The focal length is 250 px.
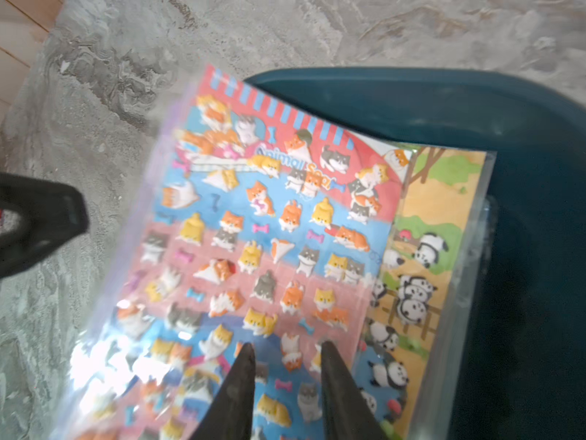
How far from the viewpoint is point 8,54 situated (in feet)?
1.238

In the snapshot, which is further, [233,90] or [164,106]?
[164,106]

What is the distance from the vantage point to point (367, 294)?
0.098m

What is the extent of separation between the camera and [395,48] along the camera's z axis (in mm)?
165

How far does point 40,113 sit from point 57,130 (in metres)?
0.064

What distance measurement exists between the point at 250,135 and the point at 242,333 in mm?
77

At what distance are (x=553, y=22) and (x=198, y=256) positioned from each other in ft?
0.714

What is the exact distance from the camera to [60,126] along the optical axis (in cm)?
30.4

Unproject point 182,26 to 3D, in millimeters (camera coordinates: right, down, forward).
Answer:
(-116, -190, 255)

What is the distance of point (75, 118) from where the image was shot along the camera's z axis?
295 millimetres

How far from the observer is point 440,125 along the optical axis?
10.2 centimetres

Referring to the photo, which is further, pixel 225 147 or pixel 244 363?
pixel 225 147

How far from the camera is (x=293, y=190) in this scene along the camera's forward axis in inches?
4.23

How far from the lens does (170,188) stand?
10.0 centimetres

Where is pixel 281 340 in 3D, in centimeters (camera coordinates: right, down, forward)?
(-0.5, 4.4, 9.6)

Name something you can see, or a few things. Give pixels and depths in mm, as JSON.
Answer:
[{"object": "stickers", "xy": [257, 228], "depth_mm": 104}, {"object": "storage box", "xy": [561, 153], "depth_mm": 81}]

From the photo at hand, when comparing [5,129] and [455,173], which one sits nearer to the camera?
[455,173]

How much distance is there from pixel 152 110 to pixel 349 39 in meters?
0.196
